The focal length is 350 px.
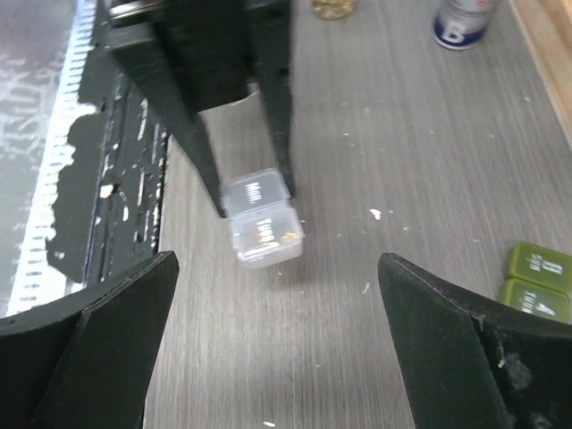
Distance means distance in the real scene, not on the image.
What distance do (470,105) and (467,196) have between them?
9.4cm

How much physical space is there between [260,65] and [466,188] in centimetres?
21.5

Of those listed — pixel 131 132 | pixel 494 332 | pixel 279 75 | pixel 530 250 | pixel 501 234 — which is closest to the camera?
pixel 494 332

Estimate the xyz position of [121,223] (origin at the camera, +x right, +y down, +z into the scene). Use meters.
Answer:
(-0.145, 0.005, 0.319)

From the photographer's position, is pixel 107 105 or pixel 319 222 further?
pixel 107 105

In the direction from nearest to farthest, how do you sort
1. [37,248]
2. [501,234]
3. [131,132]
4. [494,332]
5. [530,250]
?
1. [494,332]
2. [530,250]
3. [501,234]
4. [37,248]
5. [131,132]

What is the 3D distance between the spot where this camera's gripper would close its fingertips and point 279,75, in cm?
9.9

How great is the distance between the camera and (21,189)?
33.9 cm

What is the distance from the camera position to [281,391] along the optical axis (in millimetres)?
260

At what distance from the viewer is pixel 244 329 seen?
27.8 cm

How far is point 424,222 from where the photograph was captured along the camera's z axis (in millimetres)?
293

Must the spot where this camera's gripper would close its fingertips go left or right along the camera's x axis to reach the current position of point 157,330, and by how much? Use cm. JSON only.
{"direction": "left", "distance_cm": 4.4}

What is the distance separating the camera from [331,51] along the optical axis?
0.364 metres

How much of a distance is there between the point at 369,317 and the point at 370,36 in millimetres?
285

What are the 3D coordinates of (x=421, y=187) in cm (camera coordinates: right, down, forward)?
(12.1, -2.7, 30.3)

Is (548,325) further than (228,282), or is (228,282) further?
(228,282)

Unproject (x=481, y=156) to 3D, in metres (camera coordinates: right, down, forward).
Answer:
(0.177, -0.054, 0.308)

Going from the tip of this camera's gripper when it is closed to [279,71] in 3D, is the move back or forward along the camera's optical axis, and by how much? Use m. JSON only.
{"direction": "forward", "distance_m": 0.033}

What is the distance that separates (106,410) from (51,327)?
0.116 feet

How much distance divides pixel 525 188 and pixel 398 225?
11.3 centimetres

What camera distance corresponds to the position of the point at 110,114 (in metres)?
0.360

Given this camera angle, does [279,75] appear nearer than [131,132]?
Yes

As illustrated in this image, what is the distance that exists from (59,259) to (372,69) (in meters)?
0.347

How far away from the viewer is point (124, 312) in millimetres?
104

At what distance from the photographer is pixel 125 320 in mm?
105

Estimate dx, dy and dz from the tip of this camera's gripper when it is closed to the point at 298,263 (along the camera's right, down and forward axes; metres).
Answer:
(0.017, 0.019, 0.142)

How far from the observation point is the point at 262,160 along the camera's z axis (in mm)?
328
